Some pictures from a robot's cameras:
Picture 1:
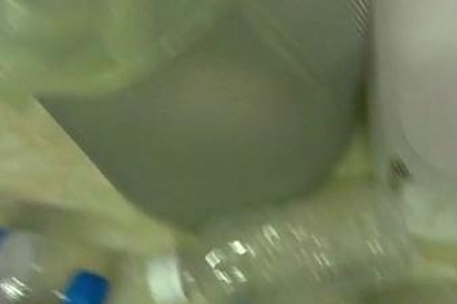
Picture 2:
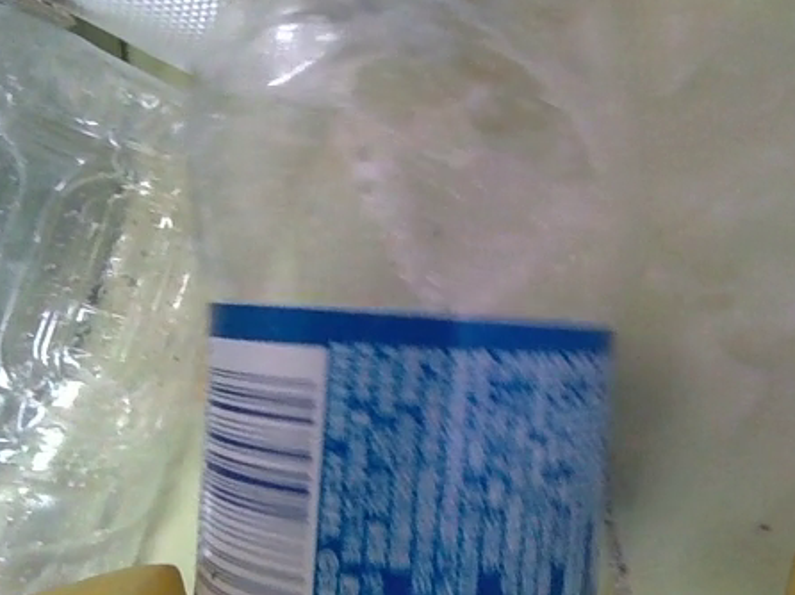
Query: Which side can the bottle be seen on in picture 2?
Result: left
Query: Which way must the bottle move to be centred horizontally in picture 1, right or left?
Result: left
